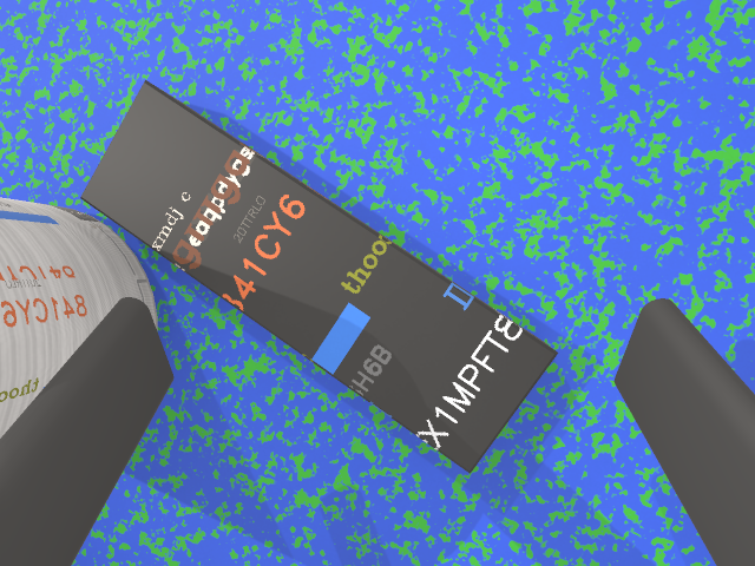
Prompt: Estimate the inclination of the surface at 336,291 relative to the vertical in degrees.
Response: 90

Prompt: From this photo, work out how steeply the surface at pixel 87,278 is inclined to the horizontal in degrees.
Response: 90

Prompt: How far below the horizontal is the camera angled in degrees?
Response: 81

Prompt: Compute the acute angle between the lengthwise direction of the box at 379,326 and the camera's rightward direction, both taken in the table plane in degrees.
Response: 33

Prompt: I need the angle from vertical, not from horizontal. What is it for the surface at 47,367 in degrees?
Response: 0

